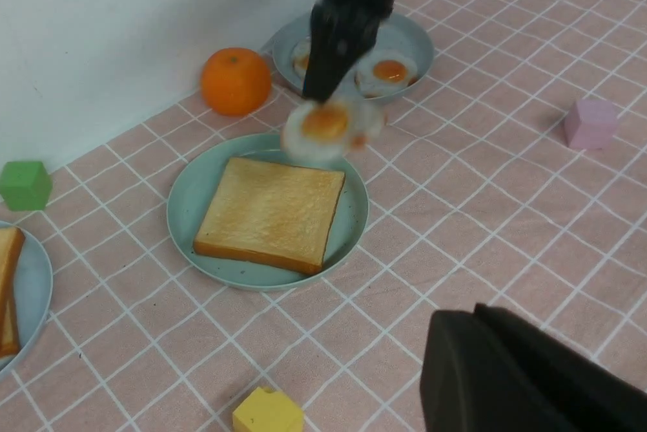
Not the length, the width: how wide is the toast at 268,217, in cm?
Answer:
I'd put it at 11.5 centimetres.
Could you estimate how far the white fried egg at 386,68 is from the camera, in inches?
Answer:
Roughly 27.5 inches from the viewpoint.
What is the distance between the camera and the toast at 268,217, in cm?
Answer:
It's about 53.4 centimetres away.
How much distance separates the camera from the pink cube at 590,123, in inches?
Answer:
I'd say 22.9 inches.
